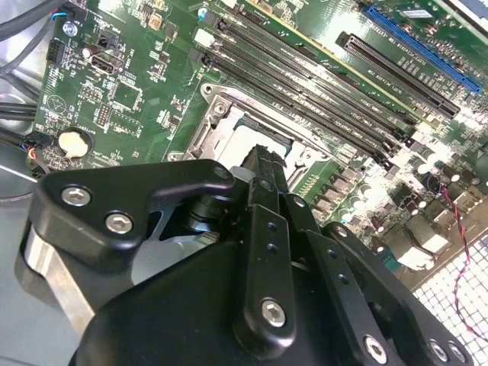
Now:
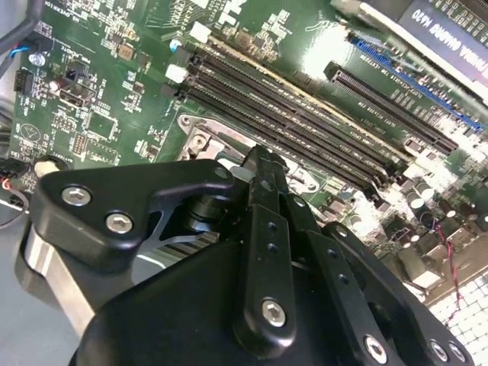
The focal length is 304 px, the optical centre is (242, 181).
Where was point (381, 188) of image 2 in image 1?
[391, 152]
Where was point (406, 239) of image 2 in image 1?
[413, 207]
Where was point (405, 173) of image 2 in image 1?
[412, 137]
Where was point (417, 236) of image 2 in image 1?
[424, 203]
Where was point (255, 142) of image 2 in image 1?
[272, 111]
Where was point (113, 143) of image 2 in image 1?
[136, 114]
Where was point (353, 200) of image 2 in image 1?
[363, 168]
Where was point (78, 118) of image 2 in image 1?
[104, 89]
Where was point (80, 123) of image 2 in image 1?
[106, 94]
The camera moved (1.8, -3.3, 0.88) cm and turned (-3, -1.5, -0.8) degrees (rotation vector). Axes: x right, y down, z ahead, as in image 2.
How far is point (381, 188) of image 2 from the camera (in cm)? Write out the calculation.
In image 1: (391, 152)
Lens distortion: small
With the camera's turn undone = (391, 152) rotated by (3, 1.5, 0.8) degrees = (402, 138)
Parallax in y = 138 - 188 = -50 px
Pixels from centre = 138 - 181 = -43 px
Depth = (focal length × move down - pixels from centre × move ahead) / parallax = (304 × (-3.3) - (-43) × 0.88) / (-50) = (-1003.2 - (-37.84)) / (-50) = -965.36 / (-50) = 19.3 cm
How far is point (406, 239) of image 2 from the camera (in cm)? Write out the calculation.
In image 1: (413, 207)
Lens distortion: small
With the camera's turn undone = (413, 207) rotated by (3, 1.5, 0.8) degrees = (423, 194)
Parallax in y = 194 - 239 = -45 px
Pixels from centre = 194 - 181 = 13 px
Depth = (focal length × move down - pixels from centre × move ahead) / parallax = (304 × (-3.3) - 13 × 0.88) / (-45) = (-1003.2 - 11.44) / (-45) = -1014.64 / (-45) = 22.5 cm
